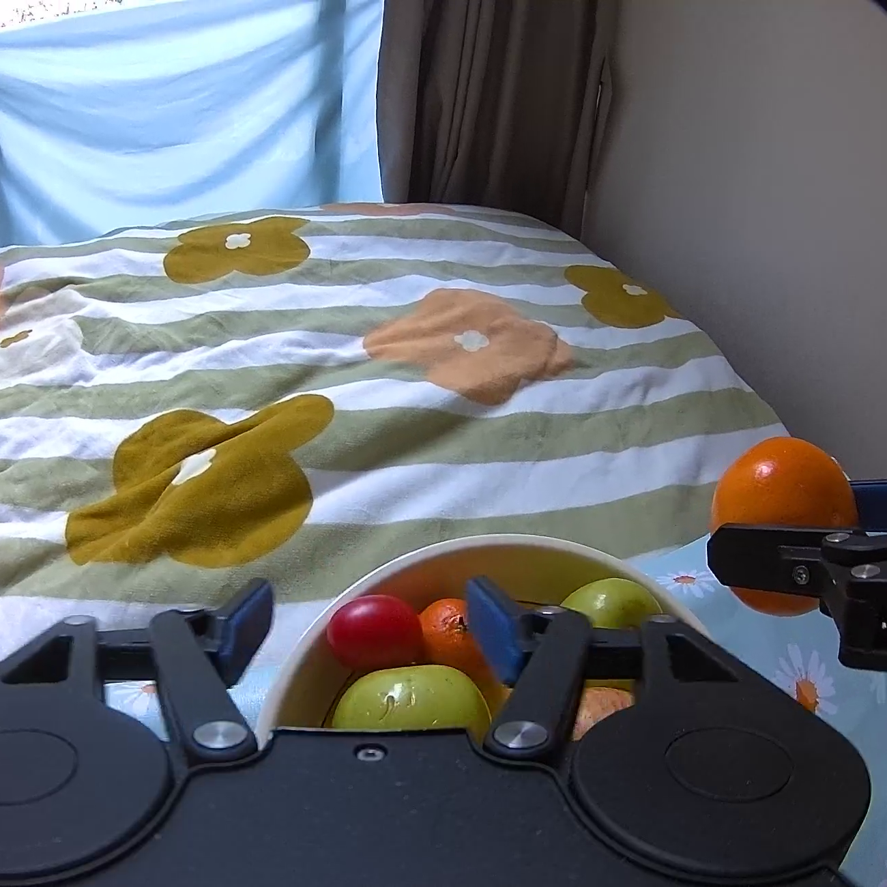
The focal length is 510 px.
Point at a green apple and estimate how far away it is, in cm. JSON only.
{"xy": [414, 697], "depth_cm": 14.5}
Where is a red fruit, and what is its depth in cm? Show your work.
Pixel: (372, 632)
Opposite edges: (327, 638), (420, 626)
Span in pixels = √((420 − 327)² + (638 − 626)²) = 94 px
Physical span ≈ 3.4 cm
Distance from the camera = focal length × physical span ÷ span in pixels = 510 × 3.4 ÷ 94 = 18.4 cm
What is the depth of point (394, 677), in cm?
15.2
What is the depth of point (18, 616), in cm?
36.9
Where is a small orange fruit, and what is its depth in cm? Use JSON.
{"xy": [782, 482], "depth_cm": 11.3}
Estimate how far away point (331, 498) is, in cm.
48.1
